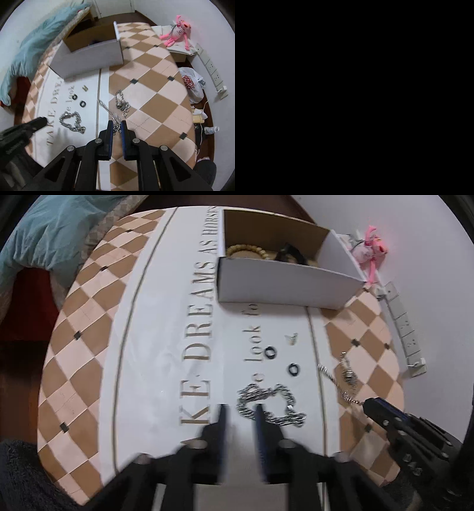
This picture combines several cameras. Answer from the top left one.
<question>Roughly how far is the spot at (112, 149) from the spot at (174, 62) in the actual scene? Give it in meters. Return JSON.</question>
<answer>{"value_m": 0.243}</answer>
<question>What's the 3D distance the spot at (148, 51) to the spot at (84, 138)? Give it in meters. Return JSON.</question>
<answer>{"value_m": 0.257}</answer>
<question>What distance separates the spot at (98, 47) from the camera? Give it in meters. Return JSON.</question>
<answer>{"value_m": 0.153}</answer>
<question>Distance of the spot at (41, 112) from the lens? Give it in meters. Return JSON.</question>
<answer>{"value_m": 0.206}</answer>
